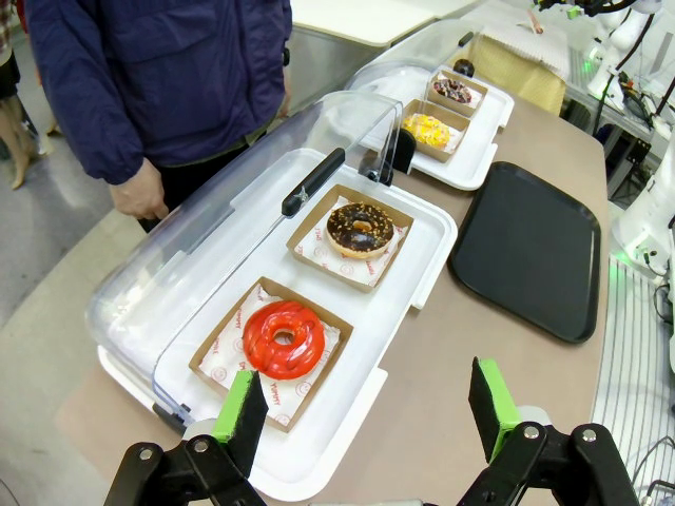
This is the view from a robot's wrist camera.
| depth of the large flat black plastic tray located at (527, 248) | 23 inches. |
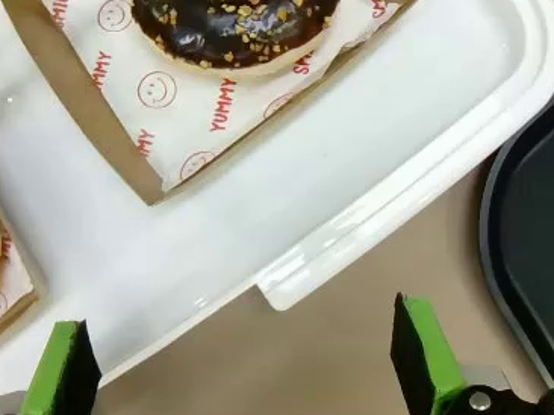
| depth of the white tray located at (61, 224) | 9 inches. |
